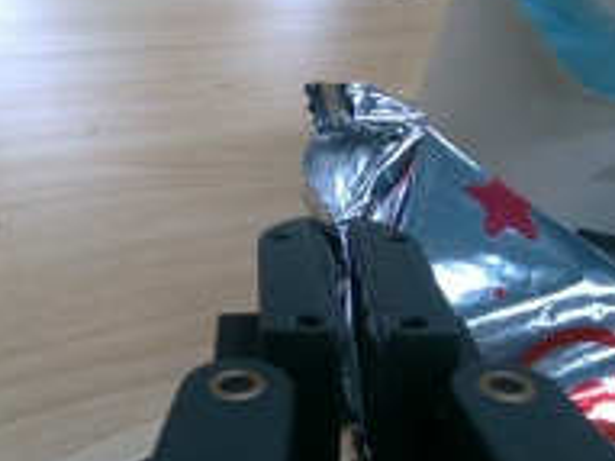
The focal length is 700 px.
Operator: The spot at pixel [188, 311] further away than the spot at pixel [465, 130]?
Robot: No.
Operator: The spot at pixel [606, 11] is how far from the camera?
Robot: 245 mm.
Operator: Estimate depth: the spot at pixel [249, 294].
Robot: 289 mm.
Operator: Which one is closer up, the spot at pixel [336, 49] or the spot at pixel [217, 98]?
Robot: The spot at pixel [217, 98].
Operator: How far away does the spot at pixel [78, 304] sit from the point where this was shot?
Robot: 263 mm.
